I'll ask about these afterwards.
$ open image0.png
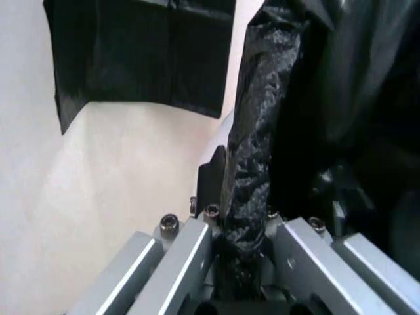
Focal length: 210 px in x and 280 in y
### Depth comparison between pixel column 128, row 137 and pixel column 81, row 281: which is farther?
Pixel column 81, row 281, it's more distant.

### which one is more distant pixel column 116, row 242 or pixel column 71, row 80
Pixel column 116, row 242.

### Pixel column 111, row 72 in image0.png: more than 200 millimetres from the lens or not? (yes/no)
Yes

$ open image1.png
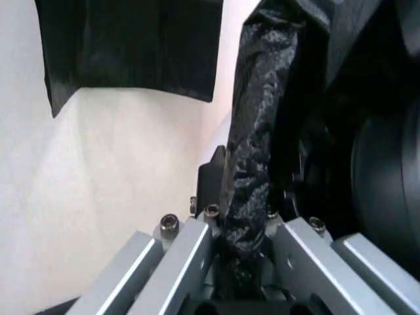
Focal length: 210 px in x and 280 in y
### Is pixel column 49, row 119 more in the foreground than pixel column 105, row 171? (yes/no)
Yes

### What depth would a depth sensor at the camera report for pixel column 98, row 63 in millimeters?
The camera is 331 millimetres from pixel column 98, row 63.

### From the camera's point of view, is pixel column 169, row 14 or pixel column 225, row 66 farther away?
Pixel column 225, row 66 is farther.

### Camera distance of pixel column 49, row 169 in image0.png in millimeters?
I'd say 348 millimetres.

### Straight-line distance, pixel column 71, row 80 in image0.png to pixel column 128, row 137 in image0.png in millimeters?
That's roughly 131 millimetres.

